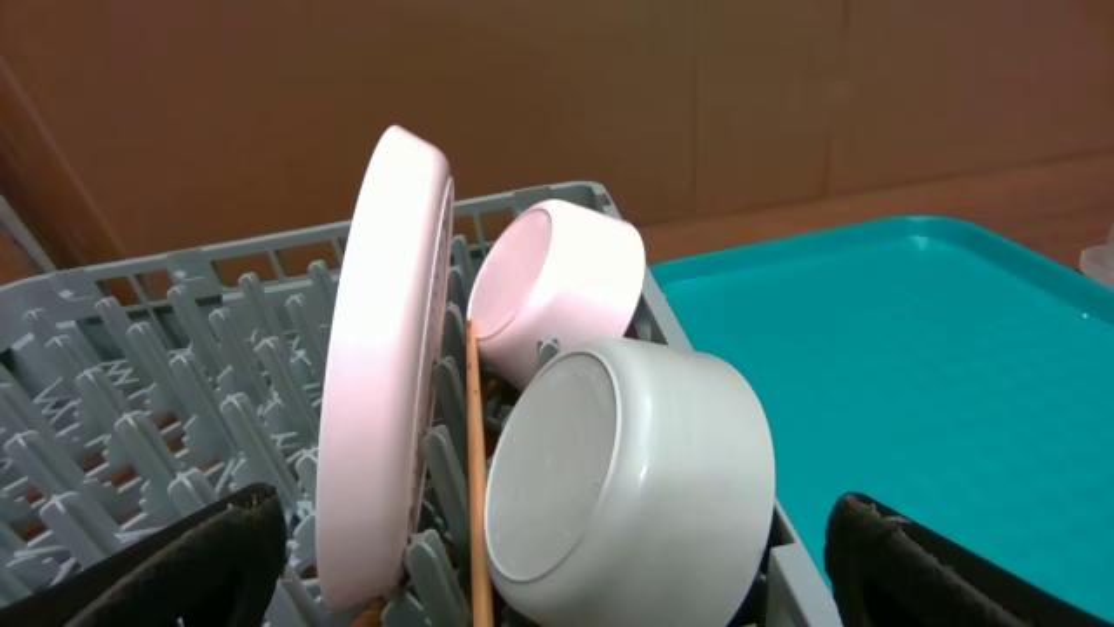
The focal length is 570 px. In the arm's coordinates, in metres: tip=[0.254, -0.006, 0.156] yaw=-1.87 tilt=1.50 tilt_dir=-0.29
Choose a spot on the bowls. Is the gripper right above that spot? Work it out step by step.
Bowls: at (556, 277)
Going straight down, the gripper lands: below the image
Offset right in the image ≈ -0.006 m
Offset up in the image ≈ 0.183 m
Image right, in the arm's axes = (cos(yaw), sin(yaw)) = (cos(-1.87), sin(-1.87)) = (-0.295, -0.956)
Image up, in the arm's axes = (-sin(yaw), cos(yaw)) = (0.956, -0.295)
Move = offset right × image right + offset up × image up = -0.006 × (-0.295, -0.956) + 0.183 × (0.956, -0.295) = (0.177, -0.048) m
Target = tip + move = (0.254, -0.006) + (0.177, -0.048) = (0.431, -0.054) m
Length of the move = √(0.177² + (-0.048)²) = 0.183 m
Lined up (within 0.02 m)? 0.183 ≥ 0.02, so no
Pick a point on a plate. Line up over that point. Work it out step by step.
Plate: at (392, 349)
Going straight down, the gripper lands: below the image
Offset right in the image ≈ -0.044 m
Offset up in the image ≈ 0.063 m
Image right, in the arm's axes = (cos(yaw), sin(yaw)) = (cos(-1.87), sin(-1.87)) = (-0.295, -0.956)
Image up, in the arm's axes = (-sin(yaw), cos(yaw)) = (0.956, -0.295)
Move = offset right × image right + offset up × image up = -0.044 × (-0.295, -0.956) + 0.063 × (0.956, -0.295) = (0.073, 0.023) m
Target = tip + move = (0.254, -0.006) + (0.073, 0.023) = (0.327, 0.017) m
Length of the move = √(0.073² + 0.023²) = 0.077 m
Lined up already (within 0.02 m)? 0.077 ≥ 0.02, so no
